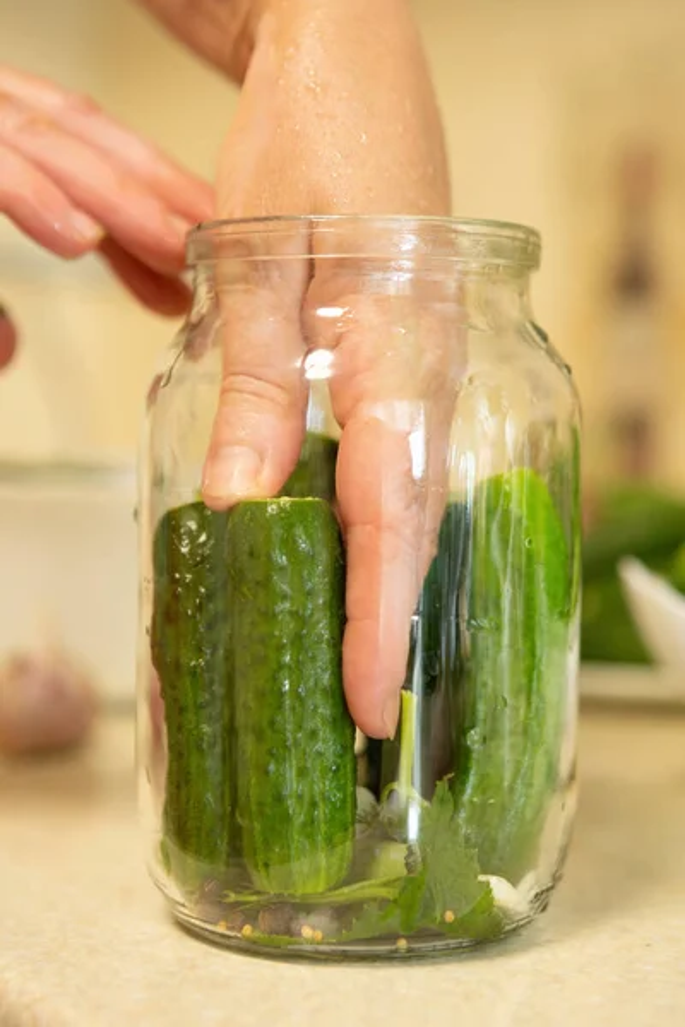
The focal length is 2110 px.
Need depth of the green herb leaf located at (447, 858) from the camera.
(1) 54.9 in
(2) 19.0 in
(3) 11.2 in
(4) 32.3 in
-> 2
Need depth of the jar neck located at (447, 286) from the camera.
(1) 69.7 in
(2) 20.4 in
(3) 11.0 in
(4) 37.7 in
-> 2
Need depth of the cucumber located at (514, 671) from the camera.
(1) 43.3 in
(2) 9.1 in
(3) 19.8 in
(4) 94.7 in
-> 3
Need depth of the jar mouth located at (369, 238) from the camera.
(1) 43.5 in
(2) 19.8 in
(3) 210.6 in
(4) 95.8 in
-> 2
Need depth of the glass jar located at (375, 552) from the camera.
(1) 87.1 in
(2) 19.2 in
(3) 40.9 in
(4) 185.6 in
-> 2
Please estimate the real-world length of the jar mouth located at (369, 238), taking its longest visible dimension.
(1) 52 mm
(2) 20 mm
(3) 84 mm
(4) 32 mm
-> 3
